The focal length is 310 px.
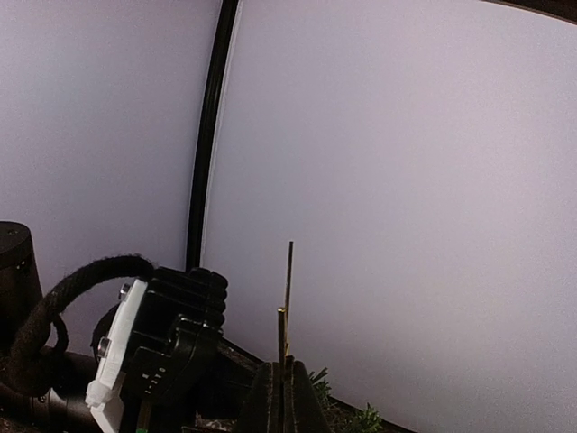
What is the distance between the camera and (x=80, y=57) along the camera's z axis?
1.425ft

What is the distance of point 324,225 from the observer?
647 mm

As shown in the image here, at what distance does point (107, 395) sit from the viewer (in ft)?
0.256

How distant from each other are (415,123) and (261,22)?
443 mm

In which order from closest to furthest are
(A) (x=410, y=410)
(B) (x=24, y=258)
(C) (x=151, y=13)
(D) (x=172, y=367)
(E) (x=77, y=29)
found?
(D) (x=172, y=367) < (B) (x=24, y=258) < (E) (x=77, y=29) < (C) (x=151, y=13) < (A) (x=410, y=410)

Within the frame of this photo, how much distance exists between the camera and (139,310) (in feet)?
0.251

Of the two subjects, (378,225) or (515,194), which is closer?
(515,194)

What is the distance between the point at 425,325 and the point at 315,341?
26.6 cm

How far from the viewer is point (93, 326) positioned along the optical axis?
61.4 cm

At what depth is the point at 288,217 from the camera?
689 mm

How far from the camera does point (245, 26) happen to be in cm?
67.4

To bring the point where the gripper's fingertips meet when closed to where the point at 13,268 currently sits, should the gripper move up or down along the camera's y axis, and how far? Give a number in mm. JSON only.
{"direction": "up", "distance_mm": 29}

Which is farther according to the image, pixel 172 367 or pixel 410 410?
pixel 410 410

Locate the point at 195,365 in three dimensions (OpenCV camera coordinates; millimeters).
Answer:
(-23, 39, 73)

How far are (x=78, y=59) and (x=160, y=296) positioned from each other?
0.582 m

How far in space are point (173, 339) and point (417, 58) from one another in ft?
1.985

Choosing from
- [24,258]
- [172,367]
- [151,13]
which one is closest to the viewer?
[172,367]

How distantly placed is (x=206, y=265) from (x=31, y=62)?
2.188 feet

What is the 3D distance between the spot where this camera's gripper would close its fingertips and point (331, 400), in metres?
0.716

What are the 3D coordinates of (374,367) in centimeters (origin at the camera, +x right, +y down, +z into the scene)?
(21.4, 34.2, 62.5)

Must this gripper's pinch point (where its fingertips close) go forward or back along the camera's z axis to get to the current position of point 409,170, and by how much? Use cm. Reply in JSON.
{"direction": "forward", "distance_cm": 44.5}

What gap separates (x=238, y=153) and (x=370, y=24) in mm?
425

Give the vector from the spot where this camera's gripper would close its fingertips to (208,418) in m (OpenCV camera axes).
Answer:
(-0.037, 0.050, 0.037)

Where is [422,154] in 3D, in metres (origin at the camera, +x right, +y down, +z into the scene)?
(0.262, -0.115, 0.522)

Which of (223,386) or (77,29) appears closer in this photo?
(223,386)

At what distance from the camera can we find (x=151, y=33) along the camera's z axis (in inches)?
21.36

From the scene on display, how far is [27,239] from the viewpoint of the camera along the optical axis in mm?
119
